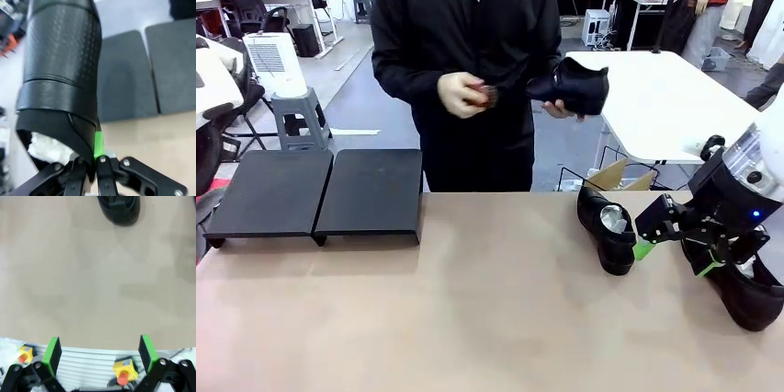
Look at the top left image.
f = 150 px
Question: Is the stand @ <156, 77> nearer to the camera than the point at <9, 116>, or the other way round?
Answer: the stand @ <156, 77>

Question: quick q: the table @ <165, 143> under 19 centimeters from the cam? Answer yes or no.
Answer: no

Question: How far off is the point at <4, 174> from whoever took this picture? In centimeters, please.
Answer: ~184.0 centimeters

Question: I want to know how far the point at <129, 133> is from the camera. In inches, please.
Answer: ~17.5 inches

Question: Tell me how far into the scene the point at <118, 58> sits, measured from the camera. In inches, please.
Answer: ~16.5 inches

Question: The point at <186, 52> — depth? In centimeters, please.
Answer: ~34.3 centimeters

